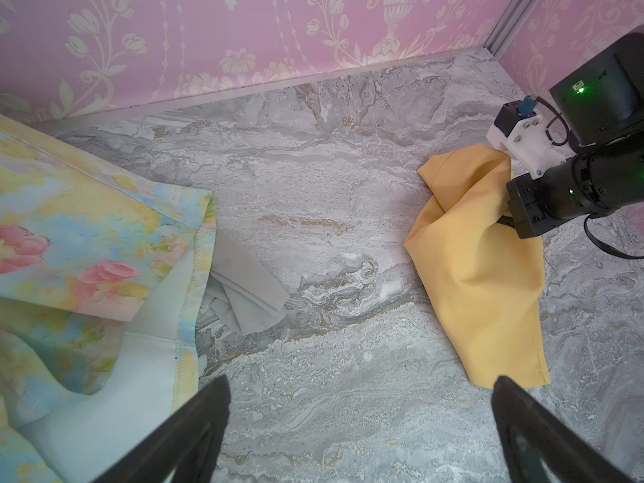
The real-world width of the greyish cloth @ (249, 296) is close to 9 cm.
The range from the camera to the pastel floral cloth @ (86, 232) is 22 cm.
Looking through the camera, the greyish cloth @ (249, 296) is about 29 cm away.
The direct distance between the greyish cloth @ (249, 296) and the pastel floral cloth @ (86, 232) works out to 14 cm.
